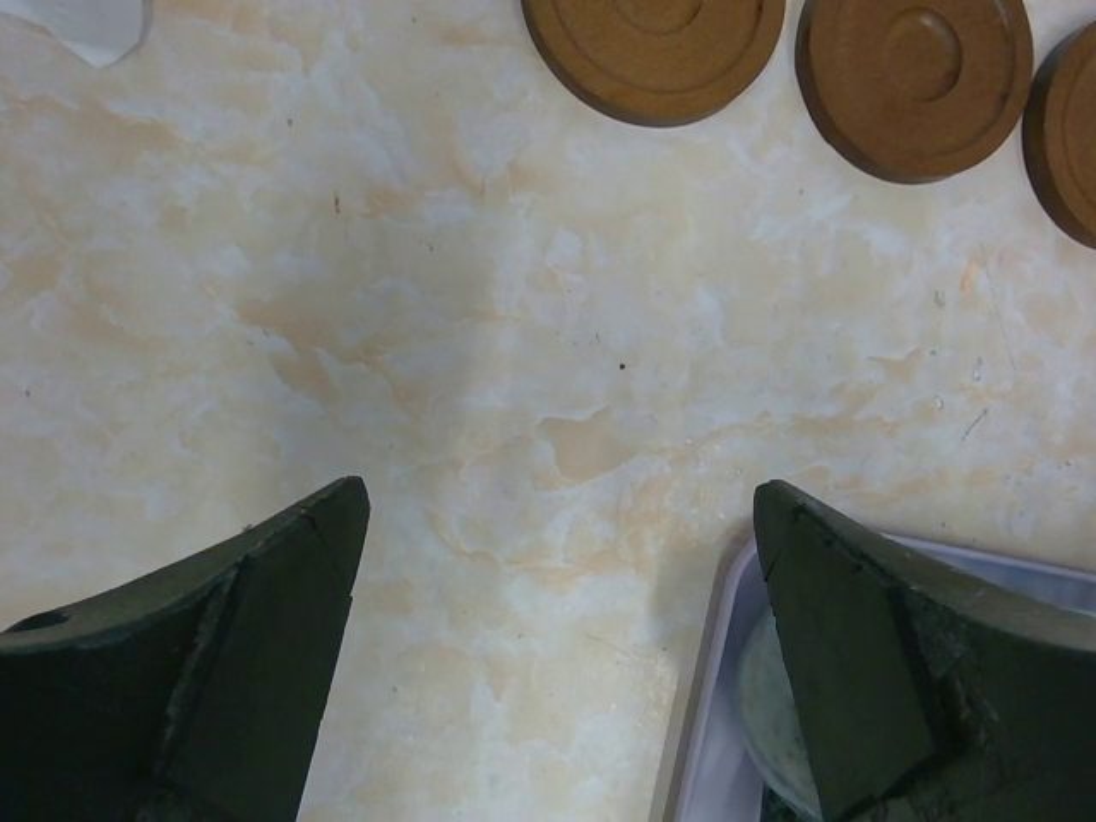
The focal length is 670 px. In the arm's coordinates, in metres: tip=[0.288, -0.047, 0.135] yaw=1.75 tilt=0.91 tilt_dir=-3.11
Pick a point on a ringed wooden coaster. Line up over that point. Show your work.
Ringed wooden coaster: at (1059, 124)
Spot straight below the gripper: (509, 467)
Error right in the image ≈ 0.247 m
Error up in the image ≈ 0.151 m
Image right, in the arm's axes = (cos(yaw), sin(yaw)) = (cos(1.75), sin(1.75)) = (-0.178, 0.984)
Image up, in the arm's axes = (-sin(yaw), cos(yaw)) = (-0.984, -0.178)
Move = error right · image right + error up · image up = 0.247 · (-0.178, 0.984) + 0.151 · (-0.984, -0.178) = (-0.193, 0.216) m
Goal = tip + move = (0.288, -0.047) + (-0.193, 0.216) = (0.095, 0.169) m
Distance to move = √((-0.193)² + 0.216²) = 0.290 m
Lined up before moving (within 0.02 m)? 0.290 ≥ 0.02, so no
